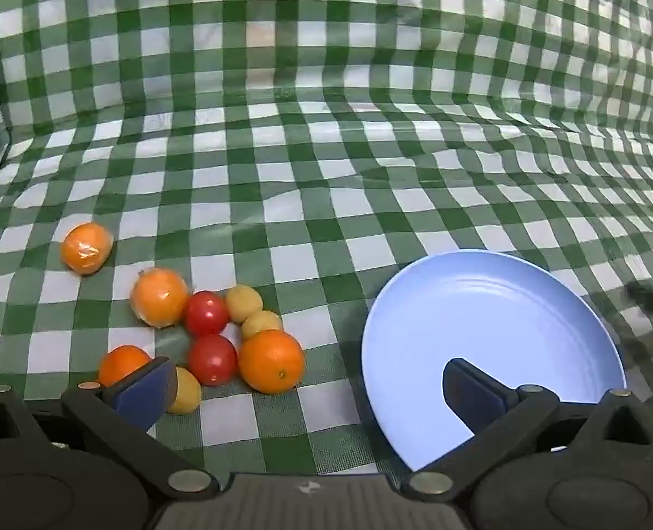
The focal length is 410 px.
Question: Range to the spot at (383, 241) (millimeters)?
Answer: 323 mm.

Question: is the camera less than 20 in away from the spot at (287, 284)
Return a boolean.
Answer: True

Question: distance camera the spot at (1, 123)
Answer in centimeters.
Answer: 31.8 cm.

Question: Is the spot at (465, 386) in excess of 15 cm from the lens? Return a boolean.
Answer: False

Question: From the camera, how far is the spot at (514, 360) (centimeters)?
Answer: 25.9 cm.

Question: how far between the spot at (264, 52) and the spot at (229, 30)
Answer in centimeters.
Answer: 5.0 cm.

